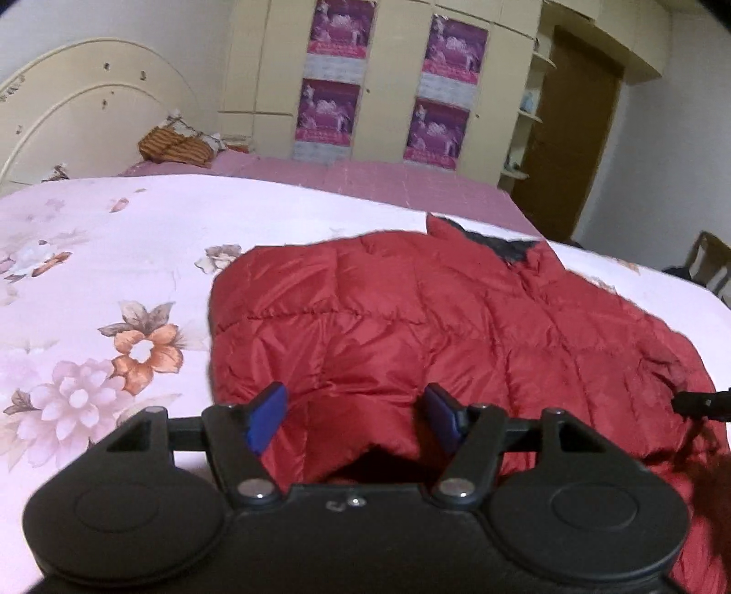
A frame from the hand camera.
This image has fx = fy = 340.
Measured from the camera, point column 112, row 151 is 1.01 meters away.
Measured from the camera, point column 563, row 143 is 2.32 meters away.
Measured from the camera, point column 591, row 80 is 1.92 meters away.
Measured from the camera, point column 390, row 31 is 1.59 meters away.
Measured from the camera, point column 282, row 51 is 1.67 meters away.
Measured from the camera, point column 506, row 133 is 1.96 meters away.
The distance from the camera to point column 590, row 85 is 1.95 meters.
